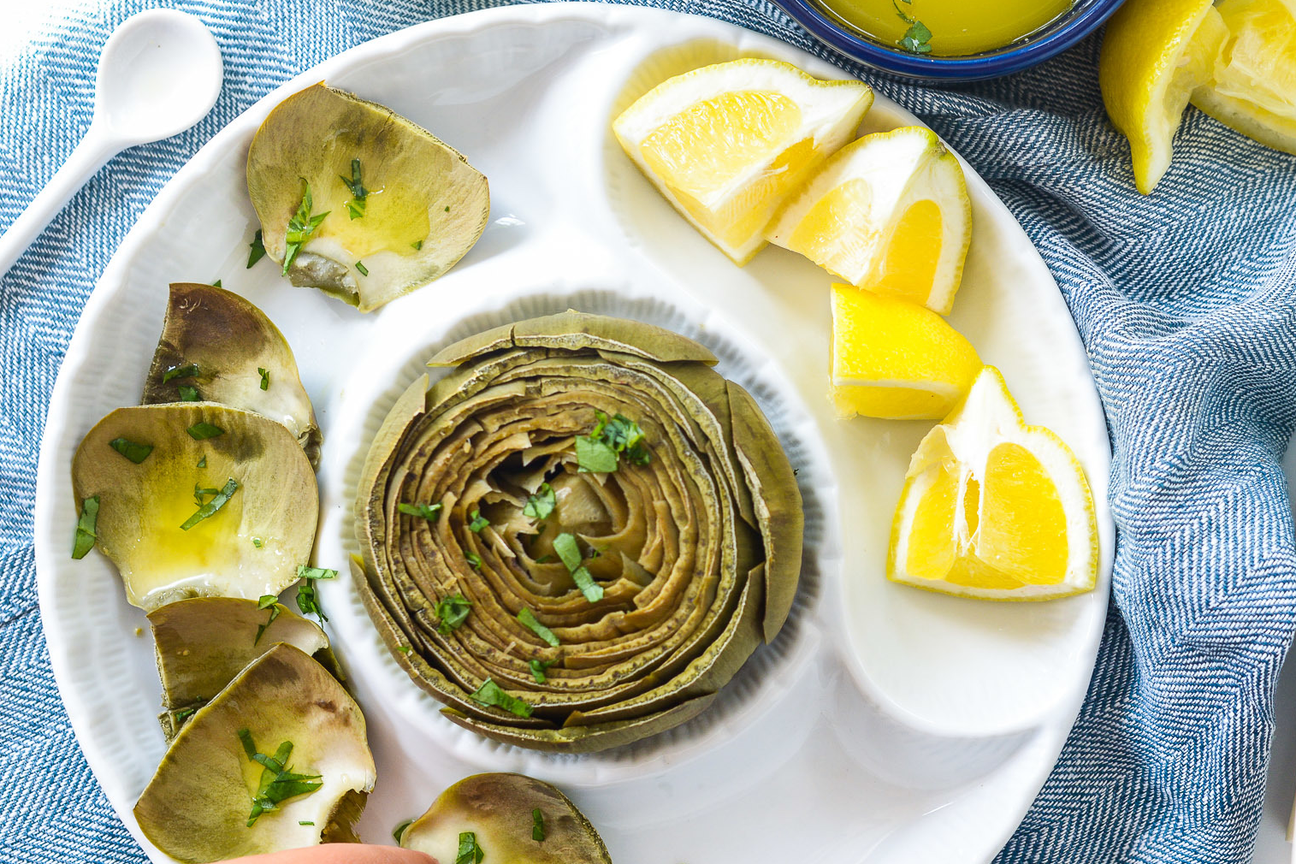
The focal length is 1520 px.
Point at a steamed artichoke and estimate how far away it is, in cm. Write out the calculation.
Position in the image: (576, 533)
Edge pixels: (361, 584), (792, 478)
Size in the image = √((792 - 361)² + (584 - 478)²) = 444 px
Actual size ≈ 9.5 cm
Distance = focal length × actual size / size in the image = 1520 × 9.5 / 444 = 32.5 cm
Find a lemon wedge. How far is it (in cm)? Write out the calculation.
Position in the image: (739, 141)
Edge pixels: (643, 172), (872, 100)
Size in the image = √((872 - 643)² + (172 - 100)²) = 240 px
Actual size ≈ 5.5 cm
Distance = focal length × actual size / size in the image = 1520 × 5.5 / 240 = 34.8 cm
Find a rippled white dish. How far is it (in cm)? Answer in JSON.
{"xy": [806, 716], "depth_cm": 36.7}
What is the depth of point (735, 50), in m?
0.36
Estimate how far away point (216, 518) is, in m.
0.35
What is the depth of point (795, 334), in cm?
36.6
